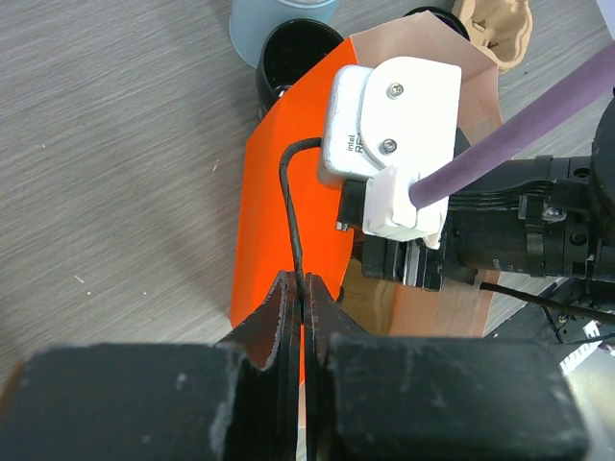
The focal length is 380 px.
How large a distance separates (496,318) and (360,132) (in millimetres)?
504

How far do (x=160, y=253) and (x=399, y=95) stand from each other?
1.180 ft

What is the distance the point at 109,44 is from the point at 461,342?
1.627ft

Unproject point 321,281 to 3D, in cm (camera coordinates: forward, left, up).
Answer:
(12.7, -0.4, -1.7)

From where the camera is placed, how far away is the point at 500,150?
0.274 feet

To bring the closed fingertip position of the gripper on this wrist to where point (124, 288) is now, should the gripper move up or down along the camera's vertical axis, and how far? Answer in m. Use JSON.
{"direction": "down", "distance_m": 0.043}

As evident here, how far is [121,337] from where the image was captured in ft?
1.330

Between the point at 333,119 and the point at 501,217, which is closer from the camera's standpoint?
the point at 333,119

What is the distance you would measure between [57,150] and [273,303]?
1.319 ft

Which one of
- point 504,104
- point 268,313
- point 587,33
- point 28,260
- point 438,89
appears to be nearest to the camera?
point 268,313

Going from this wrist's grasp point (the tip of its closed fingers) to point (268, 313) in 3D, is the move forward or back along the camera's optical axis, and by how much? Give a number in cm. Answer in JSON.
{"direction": "back", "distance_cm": 5.2}

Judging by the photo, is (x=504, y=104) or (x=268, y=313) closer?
(x=268, y=313)

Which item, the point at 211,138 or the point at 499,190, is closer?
the point at 499,190

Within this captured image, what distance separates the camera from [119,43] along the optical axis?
16.38 inches

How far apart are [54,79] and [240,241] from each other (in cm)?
26.4

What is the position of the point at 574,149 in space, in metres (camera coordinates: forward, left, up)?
(0.582, -0.415, 0.130)

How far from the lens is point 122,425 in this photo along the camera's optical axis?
0.030 metres

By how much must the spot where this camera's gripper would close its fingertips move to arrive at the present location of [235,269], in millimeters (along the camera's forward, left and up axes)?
(279, 79, -24)

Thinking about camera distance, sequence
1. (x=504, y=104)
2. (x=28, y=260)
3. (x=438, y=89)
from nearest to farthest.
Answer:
(x=438, y=89) < (x=28, y=260) < (x=504, y=104)

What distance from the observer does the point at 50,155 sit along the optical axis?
0.394 metres

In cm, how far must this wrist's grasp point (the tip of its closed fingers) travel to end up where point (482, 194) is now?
9.5

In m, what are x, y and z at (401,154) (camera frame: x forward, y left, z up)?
(0.123, -0.030, 0.025)

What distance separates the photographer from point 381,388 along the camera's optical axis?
3.2cm

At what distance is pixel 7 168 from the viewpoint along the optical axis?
1.258 feet

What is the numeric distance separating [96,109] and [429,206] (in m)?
0.421

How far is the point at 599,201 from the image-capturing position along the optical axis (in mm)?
125

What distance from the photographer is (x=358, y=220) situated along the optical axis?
0.429 feet
